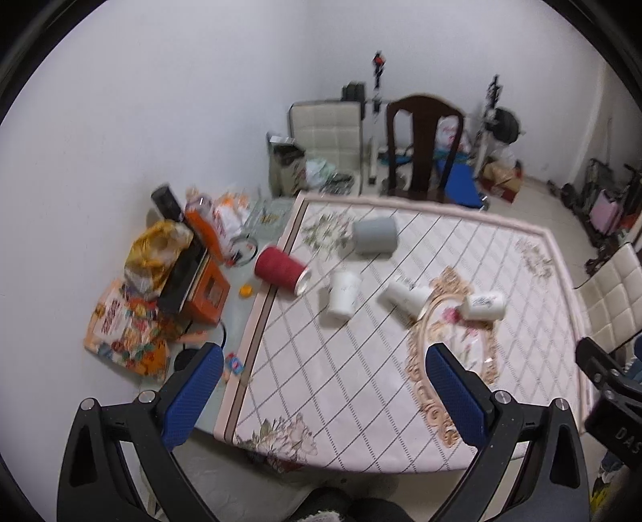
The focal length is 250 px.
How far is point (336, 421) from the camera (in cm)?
39.9
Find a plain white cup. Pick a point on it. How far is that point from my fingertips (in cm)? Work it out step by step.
Where the fingertips would meet: at (322, 337), depth ≈ 13.1 cm
Plain white cup: at (344, 283), depth ≈ 50.0 cm
Ahead = object depth - fingertip depth = 50.0 - 13.1 = 36.9 cm
Right of the fingertips ≈ 4.4 cm
Down from the fingertips ≈ -1.3 cm
Distance = √(ahead² + right² + down²) = √(36.9² + 4.4² + (-1.3)²) = 37.2 cm
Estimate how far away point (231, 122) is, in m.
0.745
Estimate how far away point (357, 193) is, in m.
1.240
